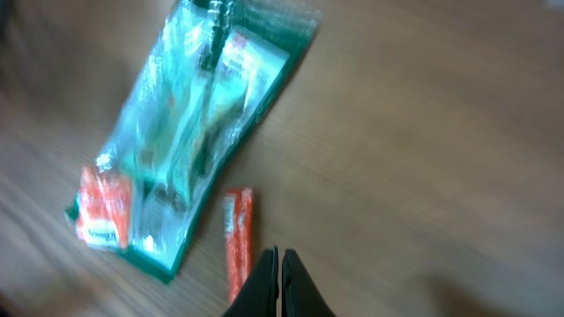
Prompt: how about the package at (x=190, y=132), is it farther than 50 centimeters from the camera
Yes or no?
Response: no

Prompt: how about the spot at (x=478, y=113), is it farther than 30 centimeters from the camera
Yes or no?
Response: no

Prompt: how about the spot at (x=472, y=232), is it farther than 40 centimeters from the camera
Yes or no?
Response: no

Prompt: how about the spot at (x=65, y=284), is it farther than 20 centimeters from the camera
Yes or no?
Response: yes

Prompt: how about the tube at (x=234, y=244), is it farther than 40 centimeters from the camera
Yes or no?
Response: no

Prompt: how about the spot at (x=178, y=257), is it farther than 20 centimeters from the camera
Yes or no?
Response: yes

